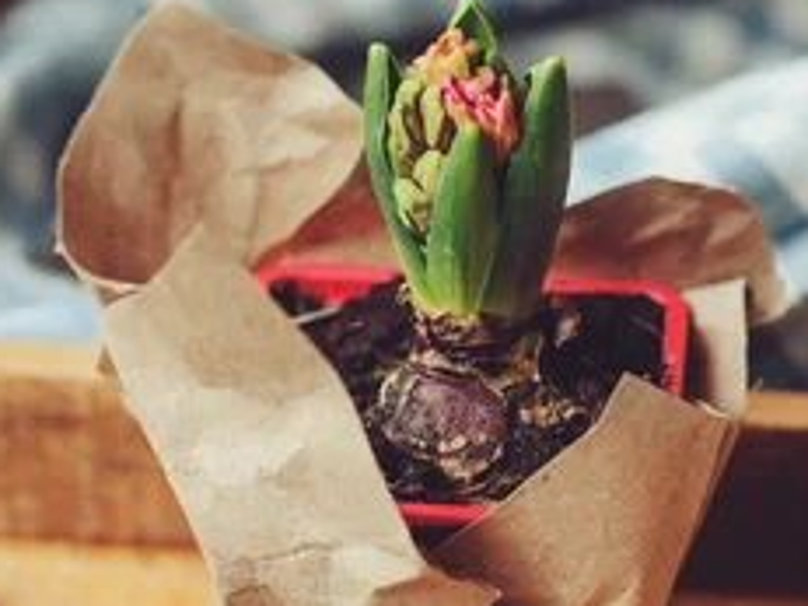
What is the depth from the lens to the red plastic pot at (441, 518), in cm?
67.7
